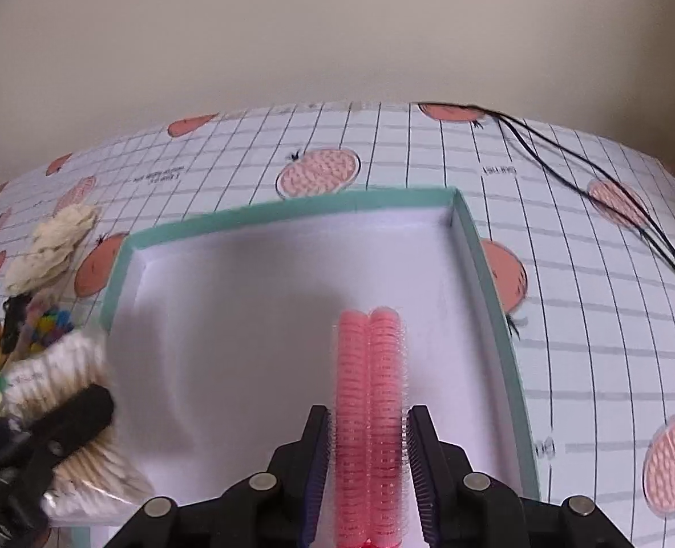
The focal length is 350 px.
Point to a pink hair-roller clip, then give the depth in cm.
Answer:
(370, 390), 10.7 cm

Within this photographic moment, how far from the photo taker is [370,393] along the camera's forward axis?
0.349 ft

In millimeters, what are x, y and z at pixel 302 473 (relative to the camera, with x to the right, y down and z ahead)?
(-10, 49, 77)

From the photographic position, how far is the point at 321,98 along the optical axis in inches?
14.43

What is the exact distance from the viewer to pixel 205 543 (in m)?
0.057

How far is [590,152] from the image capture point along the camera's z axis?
264 mm

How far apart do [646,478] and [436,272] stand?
180mm

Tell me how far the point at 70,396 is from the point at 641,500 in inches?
11.08

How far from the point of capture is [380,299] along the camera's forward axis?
0.639 feet

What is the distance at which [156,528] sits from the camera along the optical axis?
5.3cm

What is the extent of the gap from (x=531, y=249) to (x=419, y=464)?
0.178m

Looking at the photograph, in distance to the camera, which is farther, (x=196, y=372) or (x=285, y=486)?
(x=196, y=372)

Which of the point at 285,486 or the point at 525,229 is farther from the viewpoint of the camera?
the point at 525,229

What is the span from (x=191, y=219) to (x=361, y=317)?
0.154 meters

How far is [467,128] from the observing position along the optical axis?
291 millimetres

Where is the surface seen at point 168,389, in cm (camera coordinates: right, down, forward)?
(-10.0, 6.3, 18.0)

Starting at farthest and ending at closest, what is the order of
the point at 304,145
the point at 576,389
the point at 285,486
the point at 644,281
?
the point at 304,145, the point at 644,281, the point at 576,389, the point at 285,486

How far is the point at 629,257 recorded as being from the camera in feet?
0.637
